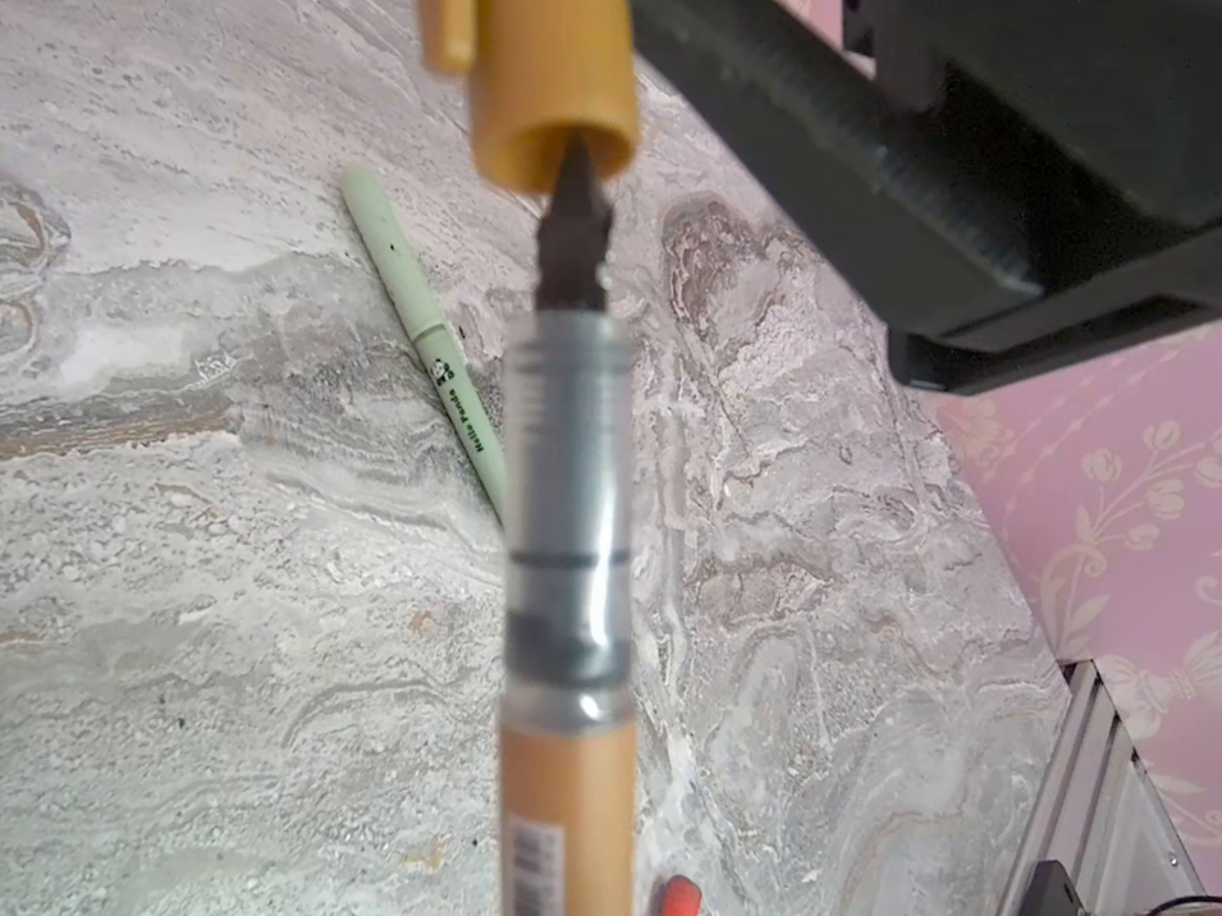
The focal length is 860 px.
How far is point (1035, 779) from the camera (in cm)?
52.0
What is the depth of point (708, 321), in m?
0.434
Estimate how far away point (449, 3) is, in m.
0.061
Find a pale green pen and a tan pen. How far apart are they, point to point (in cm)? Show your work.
Pale green pen: pixel (396, 260), depth: about 29.1 cm
Tan pen: pixel (558, 553), depth: about 6.5 cm
Difference across the image: about 10.3 cm
Depth difference = 29.1 - 6.5 = 22.6 cm
Distance = sqrt(difference across the image^2 + depth difference^2) = sqrt(10.3^2 + 22.6^2) = 24.8 cm
